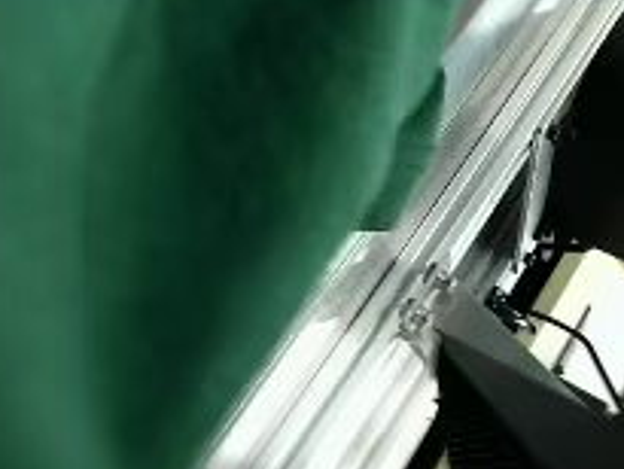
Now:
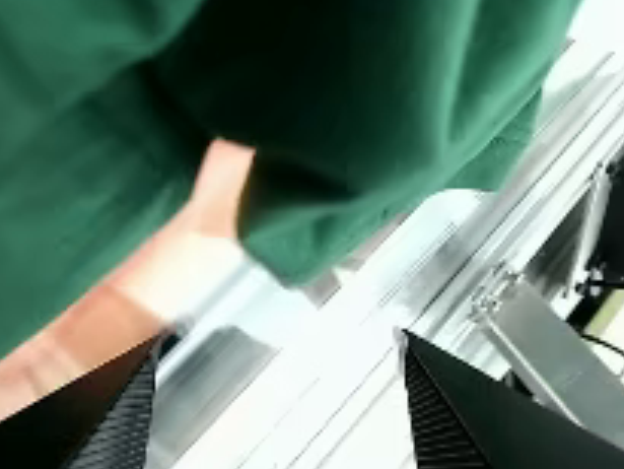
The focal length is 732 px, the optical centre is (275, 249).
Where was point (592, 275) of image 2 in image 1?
[541, 243]
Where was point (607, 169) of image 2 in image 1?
[547, 133]
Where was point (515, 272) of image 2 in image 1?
[448, 276]
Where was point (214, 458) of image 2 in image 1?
out of view
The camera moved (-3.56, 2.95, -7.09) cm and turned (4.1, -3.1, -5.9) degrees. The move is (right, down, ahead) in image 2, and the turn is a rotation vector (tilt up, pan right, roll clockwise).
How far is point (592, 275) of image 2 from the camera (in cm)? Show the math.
Match in image 1: (541, 243)
Lens distortion: small
Without the rotation = (541, 243) rotated by (-4.1, 3.1, 5.9) degrees = (584, 326)
Parallax in y = 326 - 275 = 51 px
Pixels from centre = 326 - 249 = 77 px
Depth = (focal length · move down - pixels from centre · move ahead) / parallax = (732 · 2.95 - 77 · (-7.09)) / 51 = (2159.4 - (-545.93)) / 51 = 2705.33 / 51 = 53.0 cm
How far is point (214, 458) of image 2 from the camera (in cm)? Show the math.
Match in image 1: out of view, so can't triangulate
Estimated depth ≈ 27.6 cm
